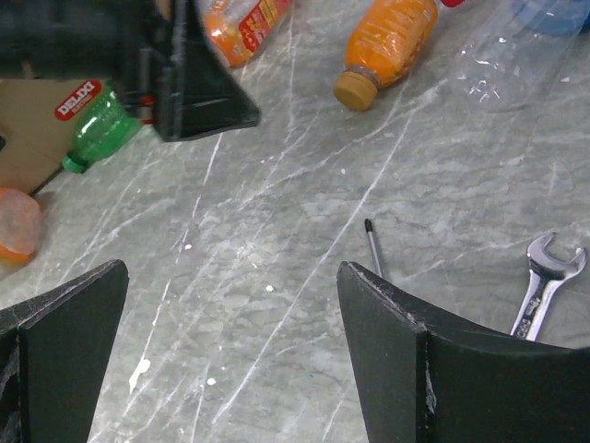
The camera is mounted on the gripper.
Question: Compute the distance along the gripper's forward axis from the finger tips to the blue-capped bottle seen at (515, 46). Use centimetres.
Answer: 22.4 centimetres

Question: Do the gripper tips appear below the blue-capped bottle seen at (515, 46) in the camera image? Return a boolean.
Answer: true

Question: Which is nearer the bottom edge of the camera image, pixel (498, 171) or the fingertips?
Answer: the fingertips

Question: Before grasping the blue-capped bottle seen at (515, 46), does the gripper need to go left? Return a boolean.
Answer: false

